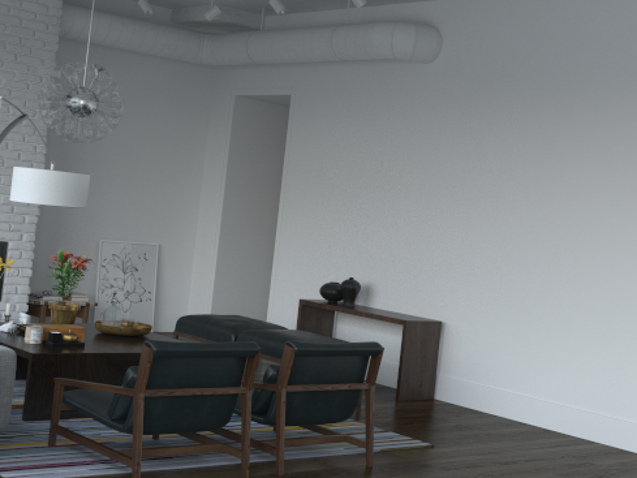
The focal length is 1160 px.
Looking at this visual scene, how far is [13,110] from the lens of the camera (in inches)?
398

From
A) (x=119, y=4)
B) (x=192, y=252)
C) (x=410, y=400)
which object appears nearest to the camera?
(x=410, y=400)

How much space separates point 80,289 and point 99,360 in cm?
424

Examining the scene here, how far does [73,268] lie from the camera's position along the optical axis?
26.2 feet

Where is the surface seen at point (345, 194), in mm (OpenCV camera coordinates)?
(245, -392, 10209)

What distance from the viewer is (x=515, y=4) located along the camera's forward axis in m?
8.76

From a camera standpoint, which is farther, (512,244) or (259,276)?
(259,276)

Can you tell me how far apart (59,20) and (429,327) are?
426 cm

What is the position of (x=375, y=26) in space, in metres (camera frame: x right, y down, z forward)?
(0.47, -1.74, 9.41)

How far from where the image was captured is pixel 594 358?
7.97 m

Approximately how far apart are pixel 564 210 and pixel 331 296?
94.6 inches

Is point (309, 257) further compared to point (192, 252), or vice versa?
point (192, 252)

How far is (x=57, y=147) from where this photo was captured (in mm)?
11027

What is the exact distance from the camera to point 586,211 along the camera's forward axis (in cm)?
810

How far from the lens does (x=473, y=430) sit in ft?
26.1

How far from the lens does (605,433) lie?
7.84 metres

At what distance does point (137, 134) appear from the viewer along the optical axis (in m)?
11.5

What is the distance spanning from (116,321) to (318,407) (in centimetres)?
219

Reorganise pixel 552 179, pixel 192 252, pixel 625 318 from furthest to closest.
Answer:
pixel 192 252, pixel 552 179, pixel 625 318

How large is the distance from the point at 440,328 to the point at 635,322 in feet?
6.00

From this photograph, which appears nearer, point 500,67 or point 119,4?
point 500,67

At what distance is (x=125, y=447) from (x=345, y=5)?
201 inches

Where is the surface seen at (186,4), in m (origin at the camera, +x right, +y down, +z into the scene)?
(-1.26, -2.27, 11.22)
